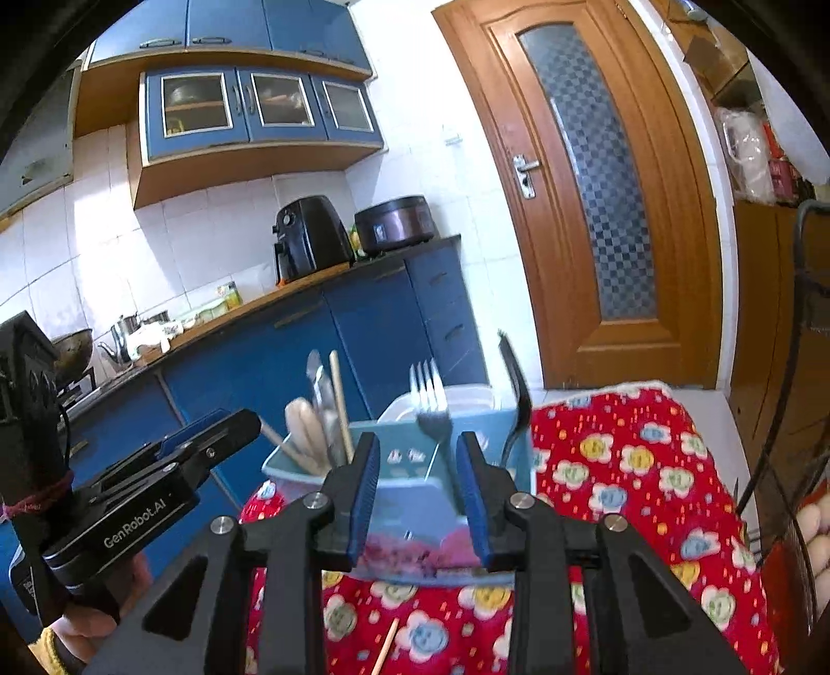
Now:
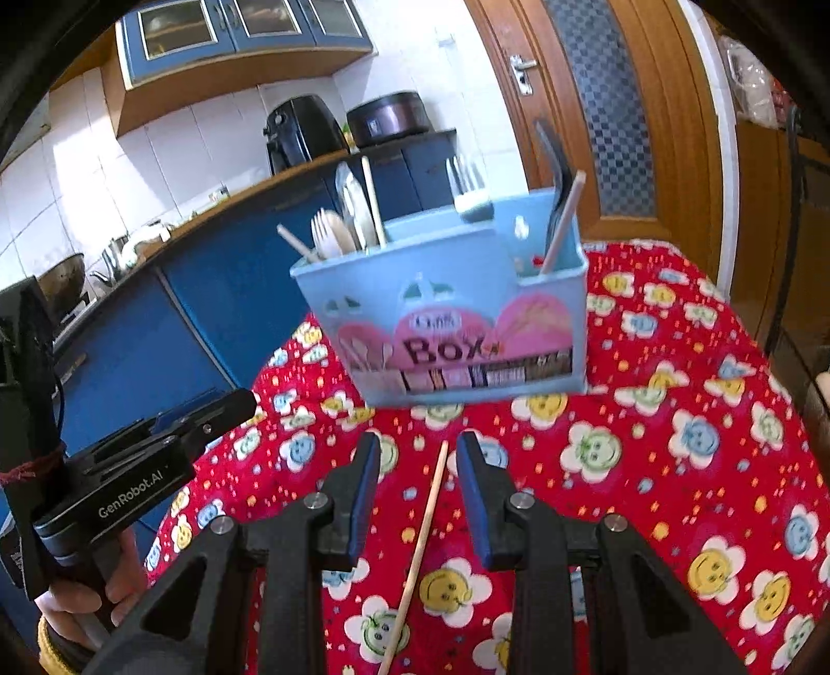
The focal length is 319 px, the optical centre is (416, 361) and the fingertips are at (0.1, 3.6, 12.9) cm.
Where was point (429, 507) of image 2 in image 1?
[375, 670]
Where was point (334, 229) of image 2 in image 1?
[304, 421]
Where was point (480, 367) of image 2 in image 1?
[430, 567]
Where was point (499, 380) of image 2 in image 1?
[448, 575]
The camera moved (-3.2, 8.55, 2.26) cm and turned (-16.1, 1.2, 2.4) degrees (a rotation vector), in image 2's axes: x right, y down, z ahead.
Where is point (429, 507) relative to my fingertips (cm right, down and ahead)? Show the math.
In image 1: (375, 670)
Lens distortion: too large to triangulate
Depth ≈ 17.6 cm
Right of the camera ≈ 0.8 cm
Down from the camera ≈ 8.7 cm
Offset = (right, down, depth) - fingertips = (0.8, 8.7, 17.6) - (0.1, 3.6, 12.9) = (0.7, 5.1, 4.7) cm
Between the fingers? no
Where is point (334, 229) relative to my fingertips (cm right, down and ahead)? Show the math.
In image 1: (304, 421)
Lens distortion: too large to triangulate
Depth ≈ 22.5 cm
Right of the camera ≈ -6.3 cm
Down from the camera ≈ -10.1 cm
Offset = (right, down, depth) - fingertips = (-6.3, -10.1, 22.5) - (0.1, 3.6, 12.9) = (-6.4, -13.7, 9.6) cm
Between the fingers? no
